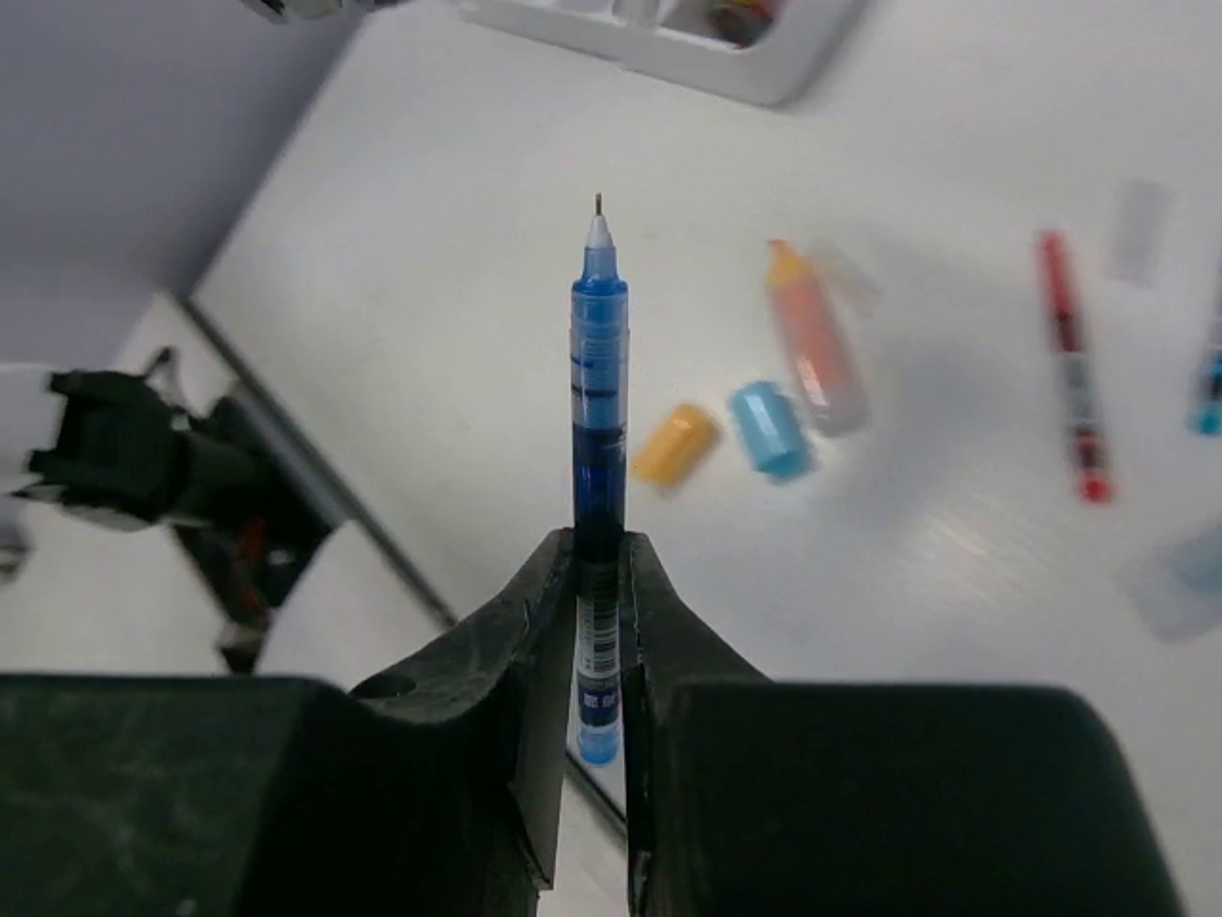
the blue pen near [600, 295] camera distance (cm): 11.7
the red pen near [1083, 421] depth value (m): 0.284
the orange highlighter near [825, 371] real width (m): 0.025
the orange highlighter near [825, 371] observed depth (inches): 13.4
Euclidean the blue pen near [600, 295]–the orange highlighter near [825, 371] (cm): 24.3
